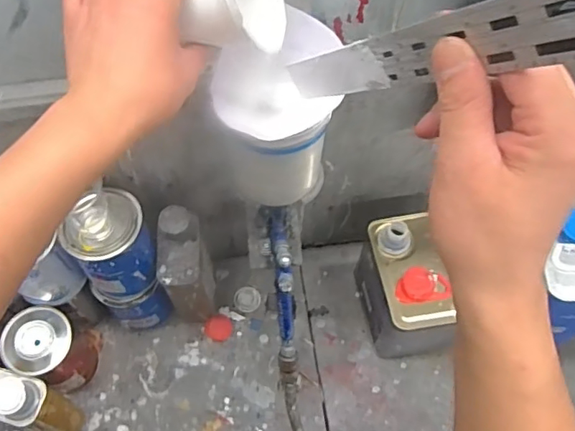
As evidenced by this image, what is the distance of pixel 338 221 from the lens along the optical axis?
930 mm

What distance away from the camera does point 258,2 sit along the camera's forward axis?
1.398 feet

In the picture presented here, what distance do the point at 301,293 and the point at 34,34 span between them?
0.581m

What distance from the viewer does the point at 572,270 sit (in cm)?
64.5

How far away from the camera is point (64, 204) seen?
1.039 ft

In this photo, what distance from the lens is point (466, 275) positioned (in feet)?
0.879

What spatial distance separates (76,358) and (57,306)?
0.138 metres

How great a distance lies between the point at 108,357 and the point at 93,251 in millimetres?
277

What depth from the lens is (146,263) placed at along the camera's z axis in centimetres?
73.6

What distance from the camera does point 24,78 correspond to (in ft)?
1.748

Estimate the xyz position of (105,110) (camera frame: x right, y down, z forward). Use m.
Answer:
(-0.112, -0.064, 0.323)

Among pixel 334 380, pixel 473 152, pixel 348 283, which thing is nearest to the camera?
pixel 473 152

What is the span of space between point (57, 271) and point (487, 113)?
2.025 feet

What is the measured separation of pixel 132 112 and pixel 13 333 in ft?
1.813

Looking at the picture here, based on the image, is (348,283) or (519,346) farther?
(348,283)

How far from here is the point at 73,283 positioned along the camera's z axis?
753 mm

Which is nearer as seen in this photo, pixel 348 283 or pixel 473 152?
pixel 473 152

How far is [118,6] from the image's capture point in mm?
342

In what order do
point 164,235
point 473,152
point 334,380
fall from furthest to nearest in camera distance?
point 334,380
point 164,235
point 473,152

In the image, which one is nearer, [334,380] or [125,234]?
[125,234]

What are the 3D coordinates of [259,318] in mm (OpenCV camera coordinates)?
(-49, 177, 898)

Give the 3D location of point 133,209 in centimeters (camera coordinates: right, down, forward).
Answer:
(-20.2, -0.7, 68.4)

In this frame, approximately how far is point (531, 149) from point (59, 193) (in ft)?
0.823
